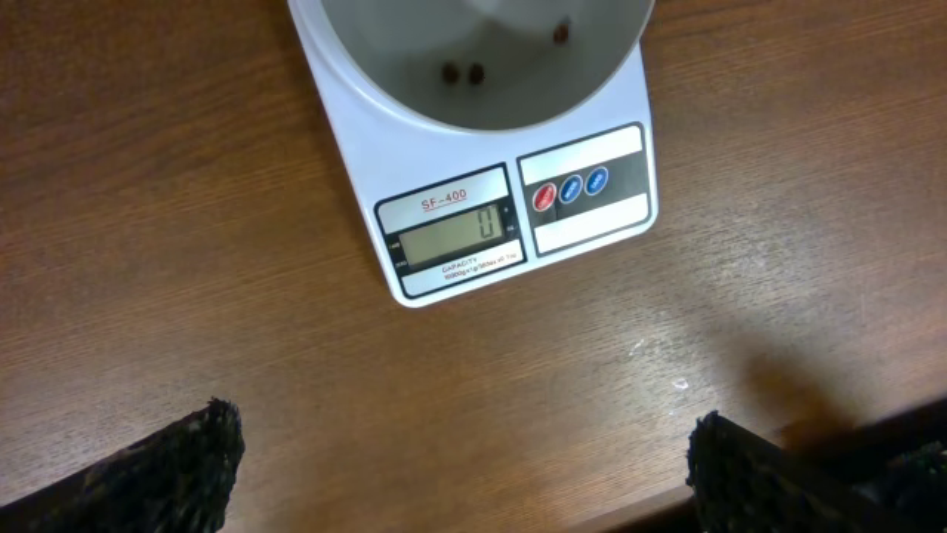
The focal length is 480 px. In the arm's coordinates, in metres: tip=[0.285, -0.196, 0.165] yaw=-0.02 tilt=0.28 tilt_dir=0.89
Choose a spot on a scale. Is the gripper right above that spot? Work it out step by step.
Scale: at (500, 169)
Going straight down, the gripper lands at: (419, 262)
Error right in the image ≈ 0.040 m
Error up in the image ≈ 0.047 m
Image right, in the arm's axes = (cos(yaw), sin(yaw)) = (cos(-0.02), sin(-0.02)) = (1.000, -0.020)
Image up, in the arm's axes = (-sin(yaw), cos(yaw)) = (0.020, 1.000)
Move = error right · image right + error up · image up = 0.040 · (1.000, -0.020) + 0.047 · (0.020, 1.000) = (0.041, 0.046) m
Target = tip + move = (0.285, -0.196) + (0.041, 0.046) = (0.326, -0.150) m
Length of the move = √(0.041² + 0.046²) = 0.062 m
Lined up (within 0.02 m)? 0.062 ≥ 0.02, so no
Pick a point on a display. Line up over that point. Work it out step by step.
Display: at (471, 228)
Going straight down, the gripper lands at: (419, 262)
Error right in the image ≈ 0.027 m
Error up in the image ≈ 0.017 m
Image right, in the arm's axes = (cos(yaw), sin(yaw)) = (cos(-0.02), sin(-0.02)) = (1.000, -0.020)
Image up, in the arm's axes = (-sin(yaw), cos(yaw)) = (0.020, 1.000)
Move = error right · image right + error up · image up = 0.027 · (1.000, -0.020) + 0.017 · (0.020, 1.000) = (0.027, 0.016) m
Target = tip + move = (0.285, -0.196) + (0.027, 0.016) = (0.312, -0.180) m
Length of the move = √(0.027² + 0.016²) = 0.031 m
Lined up before the move (within 0.02 m)? 0.031 ≥ 0.02, so no
